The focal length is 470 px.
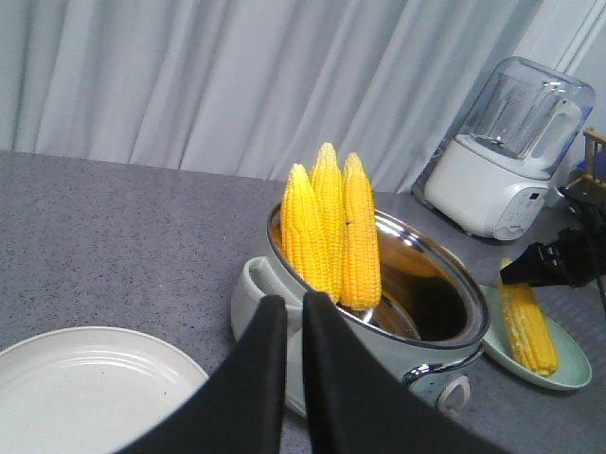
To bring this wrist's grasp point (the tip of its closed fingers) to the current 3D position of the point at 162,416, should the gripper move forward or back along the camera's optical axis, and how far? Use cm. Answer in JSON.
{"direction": "forward", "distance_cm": 26.3}

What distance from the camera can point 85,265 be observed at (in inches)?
20.39

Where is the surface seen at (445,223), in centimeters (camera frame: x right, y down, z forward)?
(34.3, 3.5, 104.8)

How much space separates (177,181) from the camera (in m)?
0.765

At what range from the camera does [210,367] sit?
0.456 m

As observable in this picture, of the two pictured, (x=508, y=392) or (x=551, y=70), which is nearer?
(x=508, y=392)

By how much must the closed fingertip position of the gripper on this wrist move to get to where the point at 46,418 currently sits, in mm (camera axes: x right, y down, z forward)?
(-181, 125, 230)

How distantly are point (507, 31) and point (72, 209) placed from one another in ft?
2.912

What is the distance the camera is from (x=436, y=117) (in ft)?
3.298

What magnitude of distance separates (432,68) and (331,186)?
0.531 meters

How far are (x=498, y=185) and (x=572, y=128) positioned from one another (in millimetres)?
200

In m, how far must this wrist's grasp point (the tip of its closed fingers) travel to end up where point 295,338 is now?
0.287

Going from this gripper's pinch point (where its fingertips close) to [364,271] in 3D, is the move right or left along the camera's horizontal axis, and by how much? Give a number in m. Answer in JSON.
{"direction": "right", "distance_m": 0.078}

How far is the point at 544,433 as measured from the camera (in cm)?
55.8

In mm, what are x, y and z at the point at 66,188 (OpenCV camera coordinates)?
(-299, -26, 630)

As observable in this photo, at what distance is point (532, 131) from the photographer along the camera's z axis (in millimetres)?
995

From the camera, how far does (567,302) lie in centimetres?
92.3

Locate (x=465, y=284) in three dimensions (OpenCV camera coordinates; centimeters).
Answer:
(18.8, 8.2, 50.9)

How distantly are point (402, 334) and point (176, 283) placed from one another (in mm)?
265

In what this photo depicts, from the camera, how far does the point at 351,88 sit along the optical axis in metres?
0.871

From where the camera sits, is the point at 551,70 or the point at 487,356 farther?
the point at 551,70

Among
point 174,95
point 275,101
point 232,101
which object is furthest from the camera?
point 275,101

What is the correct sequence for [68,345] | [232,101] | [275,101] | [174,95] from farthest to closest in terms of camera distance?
[275,101] > [232,101] > [174,95] > [68,345]

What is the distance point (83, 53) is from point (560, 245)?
0.668 metres

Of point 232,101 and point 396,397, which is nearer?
point 396,397

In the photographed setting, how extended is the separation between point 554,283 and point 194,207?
51.0 centimetres

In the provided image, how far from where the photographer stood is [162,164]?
30.62 inches
